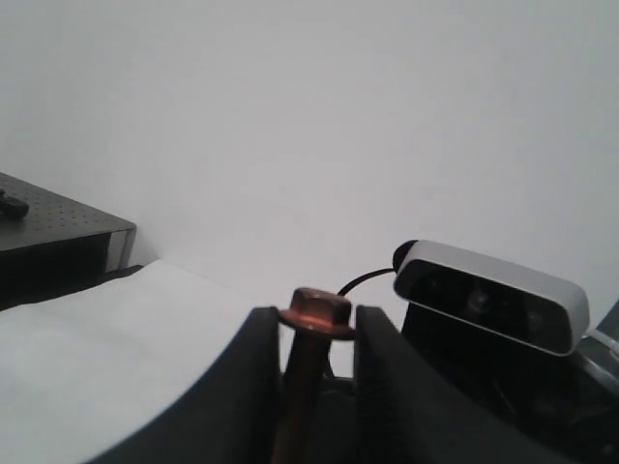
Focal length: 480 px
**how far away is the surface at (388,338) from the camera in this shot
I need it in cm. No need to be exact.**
Looks like 10 cm.

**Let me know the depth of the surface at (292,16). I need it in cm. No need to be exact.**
Its depth is about 73 cm.

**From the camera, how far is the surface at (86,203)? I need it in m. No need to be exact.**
Roughly 0.86 m from the viewpoint.

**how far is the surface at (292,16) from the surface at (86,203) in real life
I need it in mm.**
Somewhere around 486 mm.

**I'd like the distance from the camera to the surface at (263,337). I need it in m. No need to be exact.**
0.10 m, roughly.

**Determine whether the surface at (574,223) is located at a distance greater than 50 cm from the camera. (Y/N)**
Y.

